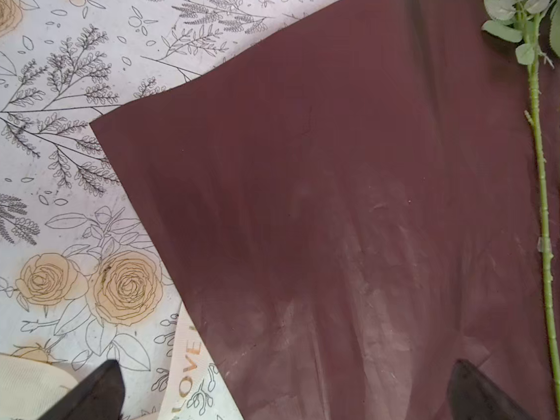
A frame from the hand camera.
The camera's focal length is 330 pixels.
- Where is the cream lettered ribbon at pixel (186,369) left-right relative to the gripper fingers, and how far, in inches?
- 2.2 inches to the left
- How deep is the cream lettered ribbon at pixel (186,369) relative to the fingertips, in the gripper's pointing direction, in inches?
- 2.5 inches
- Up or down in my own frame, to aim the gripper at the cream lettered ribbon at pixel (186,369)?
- down
